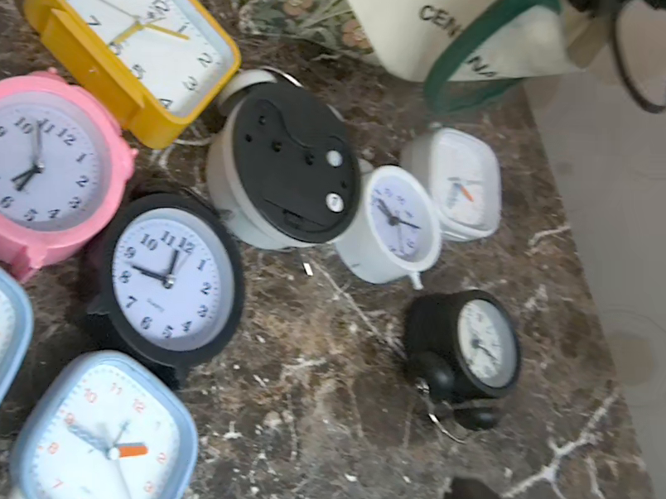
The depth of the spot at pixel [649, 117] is 764 millimetres.
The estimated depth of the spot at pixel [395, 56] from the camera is 506 millimetres.
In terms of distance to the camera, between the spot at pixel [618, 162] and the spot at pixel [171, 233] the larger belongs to the spot at pixel [618, 162].
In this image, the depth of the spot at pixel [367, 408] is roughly 473 millimetres.
